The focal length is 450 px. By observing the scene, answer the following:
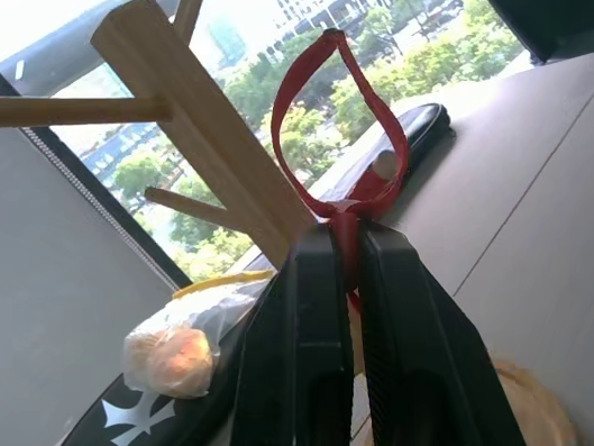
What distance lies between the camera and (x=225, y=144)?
0.175 meters

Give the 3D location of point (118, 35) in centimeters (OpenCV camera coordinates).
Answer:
(-6.5, -6.9, 15.9)

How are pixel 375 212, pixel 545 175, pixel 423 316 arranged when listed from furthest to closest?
1. pixel 545 175
2. pixel 375 212
3. pixel 423 316

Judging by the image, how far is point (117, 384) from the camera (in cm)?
52.1

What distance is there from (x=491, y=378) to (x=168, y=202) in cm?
20.2

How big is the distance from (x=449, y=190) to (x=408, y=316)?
17.45 inches

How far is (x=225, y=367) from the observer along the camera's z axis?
42.7cm

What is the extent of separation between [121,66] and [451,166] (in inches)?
17.11

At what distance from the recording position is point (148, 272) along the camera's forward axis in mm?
916

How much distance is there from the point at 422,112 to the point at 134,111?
1.669ft

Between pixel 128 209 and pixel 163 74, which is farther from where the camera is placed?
pixel 128 209

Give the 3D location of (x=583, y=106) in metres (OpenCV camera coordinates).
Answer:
(0.298, -0.122, 0.449)

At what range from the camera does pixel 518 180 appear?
0.419 meters

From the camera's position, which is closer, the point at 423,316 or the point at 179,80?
the point at 423,316

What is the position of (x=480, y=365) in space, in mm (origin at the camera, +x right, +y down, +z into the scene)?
(27, 21, 65)

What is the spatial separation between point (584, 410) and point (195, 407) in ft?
1.013

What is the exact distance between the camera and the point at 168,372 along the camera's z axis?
16.40 inches

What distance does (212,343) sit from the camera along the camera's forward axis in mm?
447

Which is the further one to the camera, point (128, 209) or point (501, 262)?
point (128, 209)

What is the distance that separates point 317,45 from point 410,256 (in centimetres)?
8.4

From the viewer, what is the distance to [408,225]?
480mm

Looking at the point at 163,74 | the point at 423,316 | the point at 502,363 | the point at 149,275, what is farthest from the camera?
the point at 149,275

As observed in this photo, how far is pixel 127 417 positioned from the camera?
0.450 metres
